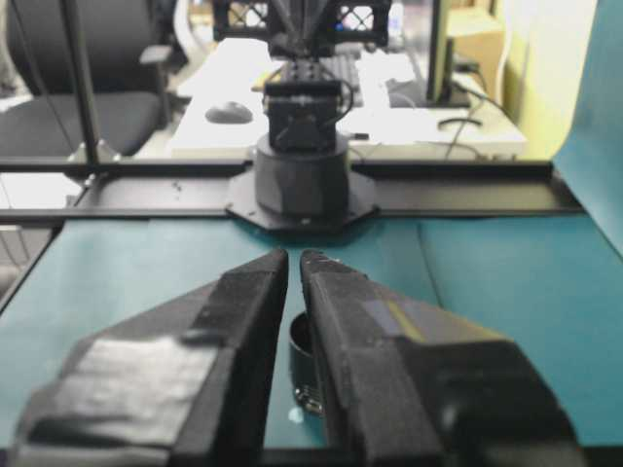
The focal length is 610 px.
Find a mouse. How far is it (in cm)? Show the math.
Position in the image: (230, 112)
Edges: (206, 112), (251, 112)
Apparent size = 251 - 206 = 45 px
Physical size ≈ 9.7 cm
Distance = focal length × physical size / apparent size = 610 × 9.7 / 45 = 131.5 cm
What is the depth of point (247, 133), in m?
1.240
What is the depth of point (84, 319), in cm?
63.3
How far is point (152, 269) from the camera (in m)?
0.724
